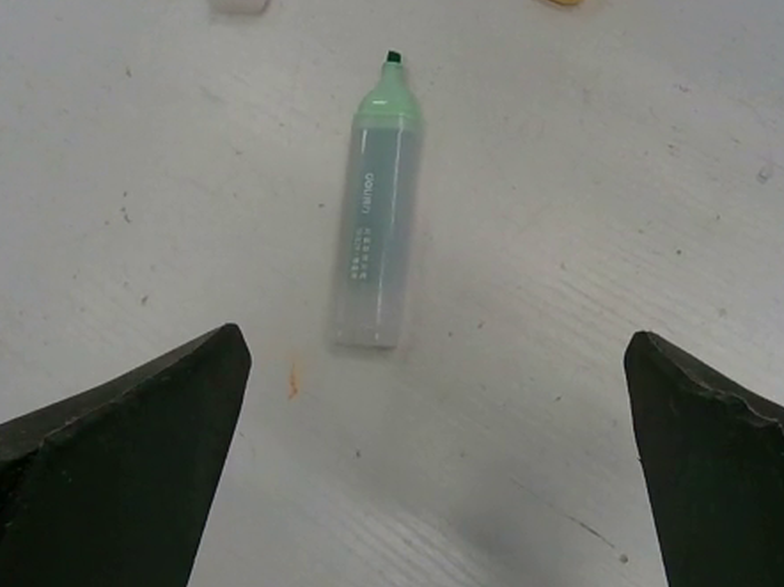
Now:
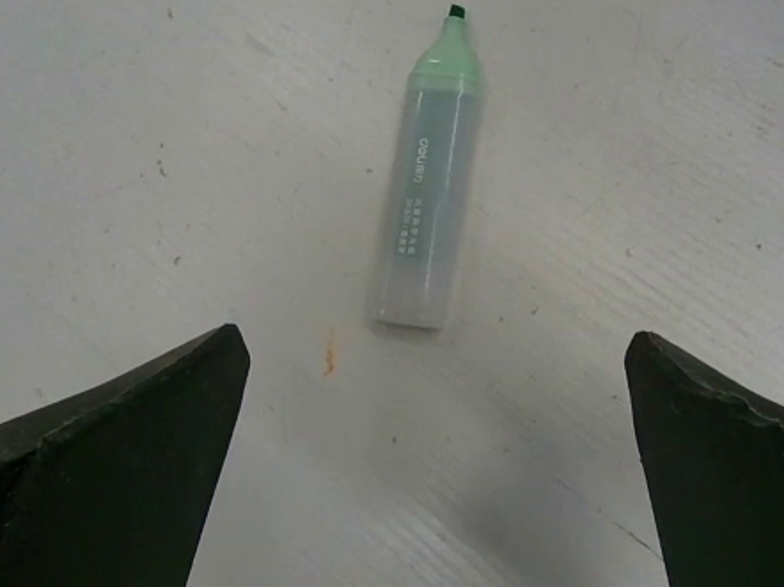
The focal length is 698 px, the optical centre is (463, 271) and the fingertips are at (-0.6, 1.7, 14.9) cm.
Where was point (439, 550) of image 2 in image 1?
[405, 555]
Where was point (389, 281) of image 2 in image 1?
[344, 305]
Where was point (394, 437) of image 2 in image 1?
[358, 451]
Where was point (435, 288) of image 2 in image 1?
[387, 309]
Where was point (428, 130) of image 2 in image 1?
[373, 165]
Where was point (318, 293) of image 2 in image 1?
[279, 321]
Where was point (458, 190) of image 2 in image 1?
[404, 218]
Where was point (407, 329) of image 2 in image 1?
[363, 349]
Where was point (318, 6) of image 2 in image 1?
[267, 58]
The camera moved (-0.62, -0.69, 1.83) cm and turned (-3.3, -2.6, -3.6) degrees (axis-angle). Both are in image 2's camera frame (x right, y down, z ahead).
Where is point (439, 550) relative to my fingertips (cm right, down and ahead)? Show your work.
Match in image 1: (405, 555)
Lens distortion: small
Without the rotation = (405, 555) rotated by (3.3, 2.6, 3.6) degrees = (422, 505)
Shift in y = 505 - 550 = -45 px
Pixels from centre = 505 - 271 = 234 px
Depth = (focal length * move down - pixels from centre * move ahead) / shift = (698 * (-0.69) - 234 * 1.83) / (-45) = (-481.62 - 428.22) / (-45) = -909.84 / (-45) = 20.2 cm
Right of the camera = (x - centre x) * depth / focal length = (439 - 463) * 20.2 / 698 = -0.7 cm
Down from the camera = (y - centre y) * depth / focal length = (550 - 271) * 20.2 / 698 = 8.1 cm
Offset = (right, down, depth) - fingertips = (-0.7, 8.1, 20.2) - (-0.6, 1.7, 14.9) = (-0.1, 6.4, 5.3) cm
Would the fingertips close on that exact spot? no
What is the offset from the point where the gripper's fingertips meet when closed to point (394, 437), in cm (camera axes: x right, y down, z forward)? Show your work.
Match in image 1: (358, 451)
Lens distortion: small
Without the rotation = (358, 451) rotated by (3.3, 2.6, 3.6) degrees = (382, 402)
Shift in y = 402 - 437 = -35 px
Pixels from centre = 402 - 271 = 131 px
Depth = (focal length * move down - pixels from centre * move ahead) / shift = (698 * (-0.69) - 131 * 1.83) / (-35) = (-481.62 - 239.73) / (-35) = -721.35 / (-35) = 20.6 cm
Right of the camera = (x - centre x) * depth / focal length = (394 - 463) * 20.6 / 698 = -2.0 cm
Down from the camera = (y - centre y) * depth / focal length = (437 - 271) * 20.6 / 698 = 4.9 cm
Offset = (right, down, depth) - fingertips = (-2.0, 4.9, 20.6) - (-0.6, 1.7, 14.9) = (-1.4, 3.2, 5.7) cm
Would the fingertips close on that exact spot? no
